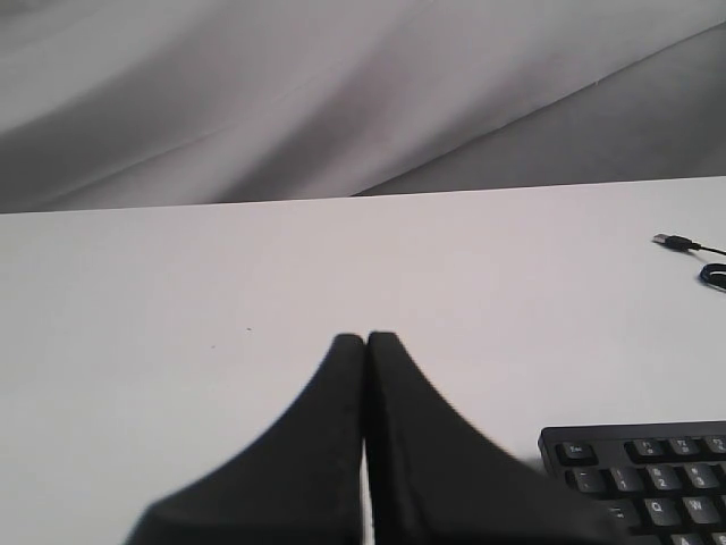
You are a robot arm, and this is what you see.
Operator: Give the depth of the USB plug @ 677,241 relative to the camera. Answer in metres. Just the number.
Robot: 0.514
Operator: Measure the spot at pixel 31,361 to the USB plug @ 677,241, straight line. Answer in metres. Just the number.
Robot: 0.557
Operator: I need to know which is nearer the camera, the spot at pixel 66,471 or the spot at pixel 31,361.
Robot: spot at pixel 66,471
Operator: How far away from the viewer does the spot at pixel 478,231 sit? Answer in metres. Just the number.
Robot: 0.562
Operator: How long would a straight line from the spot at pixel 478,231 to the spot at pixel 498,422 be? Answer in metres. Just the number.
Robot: 0.249
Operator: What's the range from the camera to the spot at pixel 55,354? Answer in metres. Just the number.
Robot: 0.442
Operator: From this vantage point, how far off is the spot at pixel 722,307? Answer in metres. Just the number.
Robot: 0.437
